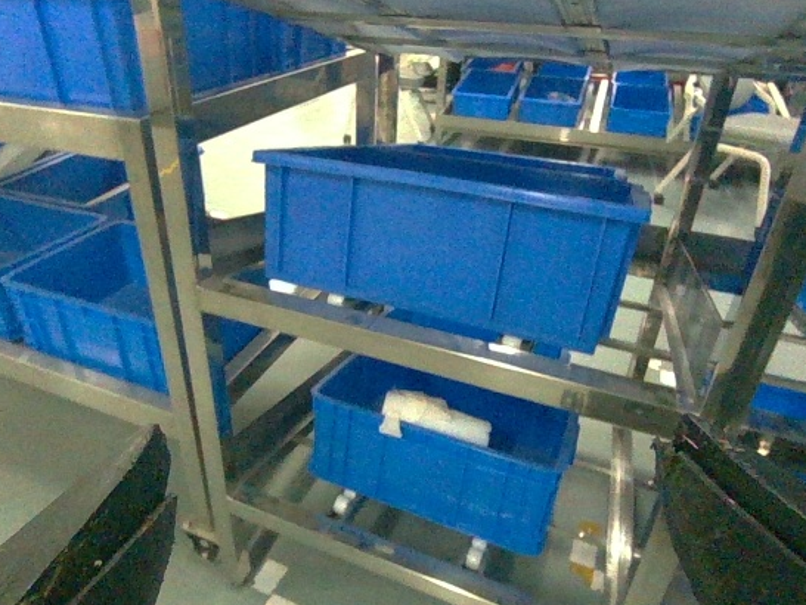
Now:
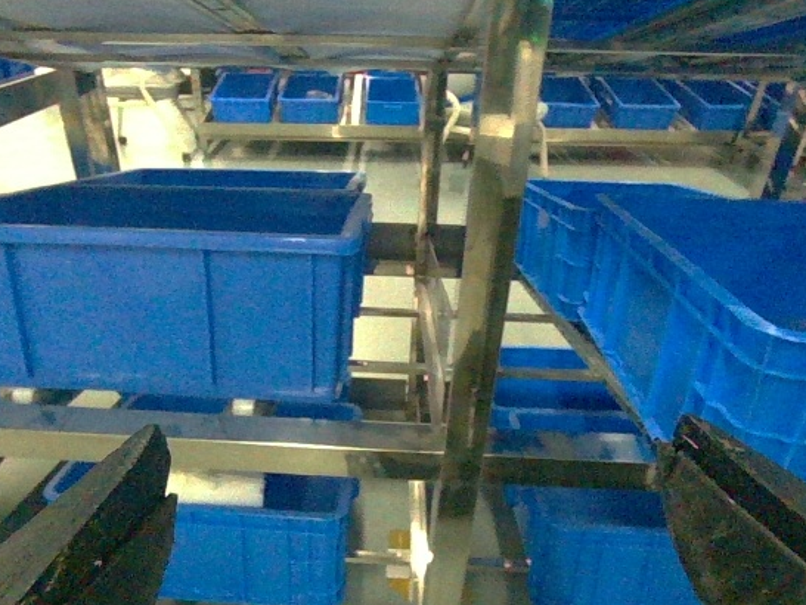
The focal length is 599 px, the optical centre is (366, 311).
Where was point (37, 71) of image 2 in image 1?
[349, 53]
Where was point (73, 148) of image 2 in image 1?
[359, 121]
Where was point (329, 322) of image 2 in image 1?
[607, 281]
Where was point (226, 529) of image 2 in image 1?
[453, 456]
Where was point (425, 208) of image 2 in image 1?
[681, 214]
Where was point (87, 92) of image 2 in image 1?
[386, 72]
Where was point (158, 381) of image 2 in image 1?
[445, 307]
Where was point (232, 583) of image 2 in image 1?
[445, 507]
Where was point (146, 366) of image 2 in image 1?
[439, 293]
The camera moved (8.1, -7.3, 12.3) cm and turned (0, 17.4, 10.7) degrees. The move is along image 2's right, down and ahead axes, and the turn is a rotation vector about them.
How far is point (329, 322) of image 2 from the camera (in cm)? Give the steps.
Match in image 1: (607, 281)
Lens distortion: small
Without the rotation = (607, 281) rotated by (0, -17.4, -10.7) degrees = (405, 258)
Parallax in x = 405 − 329 = 76 px
Pixels from centre = 405 − 366 = 39 px
Depth = (focal length × move right − pixels from centre × move ahead) ÷ parallax = (599 × 8.1 − 39 × 12.3) ÷ 76 = (4851.9 − 479.7) ÷ 76 = 4372.2 ÷ 76 = 57.5 cm
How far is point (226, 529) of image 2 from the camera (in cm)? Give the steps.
Match in image 1: (453, 456)
Lens distortion: small
Without the rotation = (453, 456) rotated by (0, -17.4, -10.7) degrees = (296, 454)
Parallax in y = 454 − 529 = -75 px
Pixels from centre = 454 − 311 = 143 px
Depth = (focal length × move down − pixels from centre × move ahead) ÷ parallax = (599 × (-7.3) − 143 × 12.3) ÷ (-75) = (-4372.7 − 1758.9) ÷ (-75) = -6131.6 ÷ (-75) = 81.8 cm
